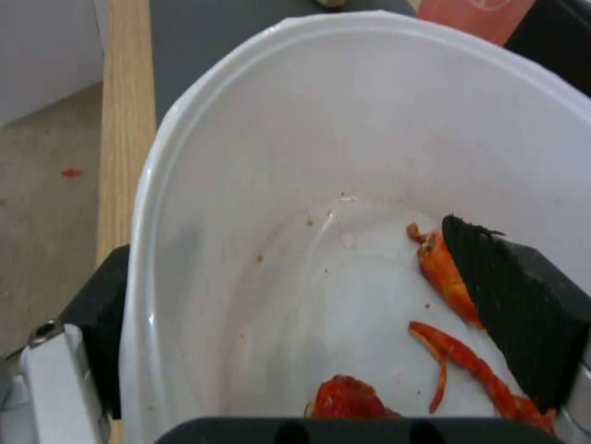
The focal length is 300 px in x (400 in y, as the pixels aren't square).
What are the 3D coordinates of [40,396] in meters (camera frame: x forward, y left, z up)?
(0.058, 0.051, -0.026)

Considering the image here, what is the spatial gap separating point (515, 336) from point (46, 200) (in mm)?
1236

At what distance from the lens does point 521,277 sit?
0.09 m

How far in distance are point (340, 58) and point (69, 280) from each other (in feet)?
3.27

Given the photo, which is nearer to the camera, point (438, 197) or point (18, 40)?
point (438, 197)

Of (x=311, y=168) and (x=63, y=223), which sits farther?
(x=63, y=223)

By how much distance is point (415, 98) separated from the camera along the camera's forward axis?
0.18 m

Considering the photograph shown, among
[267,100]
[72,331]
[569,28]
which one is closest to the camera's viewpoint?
[72,331]

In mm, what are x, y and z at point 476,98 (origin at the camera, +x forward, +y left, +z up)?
(166, -101, 52)

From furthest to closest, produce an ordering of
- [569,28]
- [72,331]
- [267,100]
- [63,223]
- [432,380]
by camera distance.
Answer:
[63,223] → [569,28] → [432,380] → [267,100] → [72,331]

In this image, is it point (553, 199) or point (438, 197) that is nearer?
point (553, 199)

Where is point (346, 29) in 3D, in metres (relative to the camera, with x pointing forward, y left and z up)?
(0.158, -0.027, 0.076)

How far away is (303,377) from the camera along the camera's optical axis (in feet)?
0.56

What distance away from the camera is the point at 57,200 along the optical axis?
967 mm

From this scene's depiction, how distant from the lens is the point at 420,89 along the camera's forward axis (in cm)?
17.3

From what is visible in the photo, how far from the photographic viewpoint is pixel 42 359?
63 mm

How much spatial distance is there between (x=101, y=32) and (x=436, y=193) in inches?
56.64

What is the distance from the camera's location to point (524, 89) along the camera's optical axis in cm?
15.4

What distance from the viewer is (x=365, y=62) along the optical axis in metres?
0.17

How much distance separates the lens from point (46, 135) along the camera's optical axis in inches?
42.21

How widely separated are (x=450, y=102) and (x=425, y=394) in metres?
0.13

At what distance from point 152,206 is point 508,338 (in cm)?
11.7

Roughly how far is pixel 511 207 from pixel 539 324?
0.367 feet
